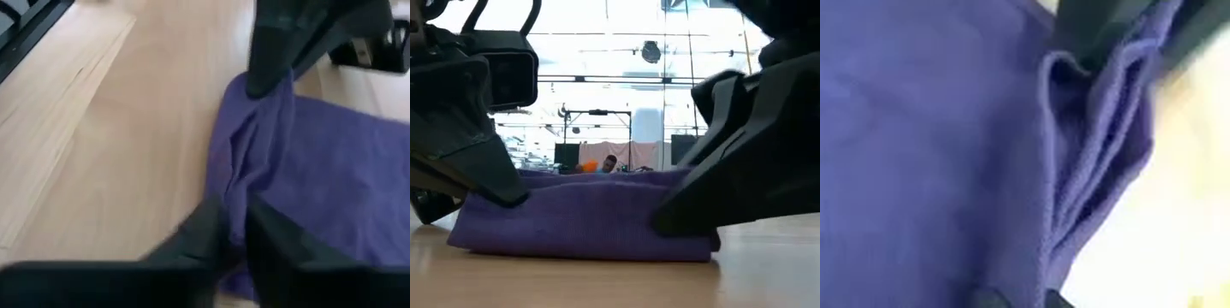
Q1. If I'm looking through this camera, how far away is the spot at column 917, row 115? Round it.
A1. 14 cm

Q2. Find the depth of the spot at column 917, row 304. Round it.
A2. 12 cm

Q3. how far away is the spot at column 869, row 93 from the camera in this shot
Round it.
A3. 13 cm

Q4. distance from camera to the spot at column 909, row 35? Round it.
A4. 14 cm

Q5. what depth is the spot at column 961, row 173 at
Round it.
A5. 14 cm

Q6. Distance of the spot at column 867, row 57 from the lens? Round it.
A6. 14 cm

